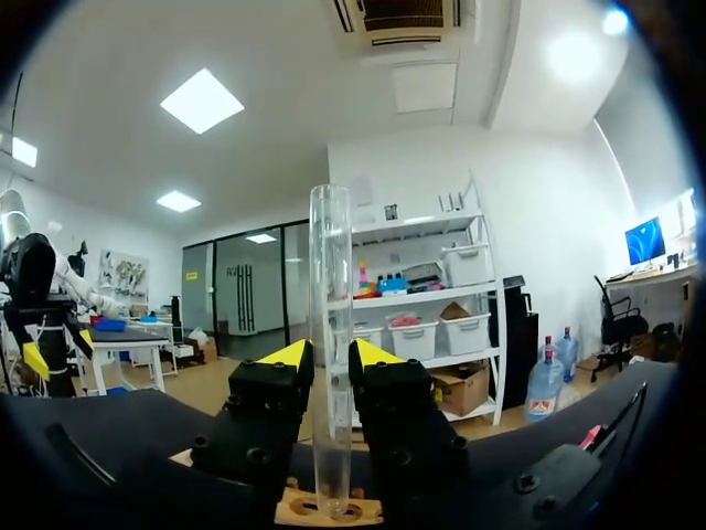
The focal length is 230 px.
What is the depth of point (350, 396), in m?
0.09
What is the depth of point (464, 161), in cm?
180.4
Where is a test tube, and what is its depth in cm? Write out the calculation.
Pixel: (329, 319)
Endpoints: (313, 350), (348, 350)
Span in the image = 348 - 313 = 35 px
Physical span ≈ 1.5 cm
Depth = focal length · physical span / span in the image = 230 · 1.5 / 35 = 9.9 cm
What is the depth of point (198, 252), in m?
4.33
